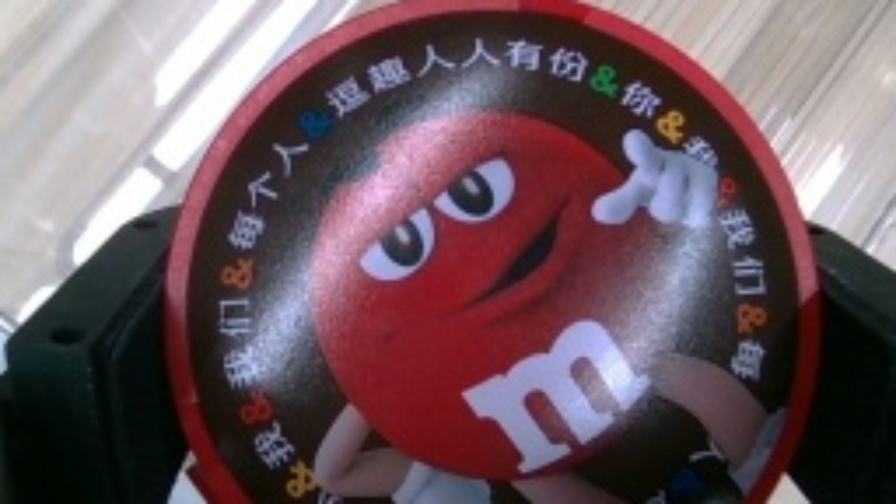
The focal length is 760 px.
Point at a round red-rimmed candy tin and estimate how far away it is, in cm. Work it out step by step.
Position in the image: (495, 274)
Edges: (169, 316), (813, 316)
Size in pixels = 813 − 169 = 644 px
True size ≈ 6.5 cm
Distance = focal length × true size / size in pixels = 760 × 6.5 / 644 = 7.7 cm
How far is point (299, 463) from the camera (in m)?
0.07
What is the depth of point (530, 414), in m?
0.07
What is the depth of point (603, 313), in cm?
7.5
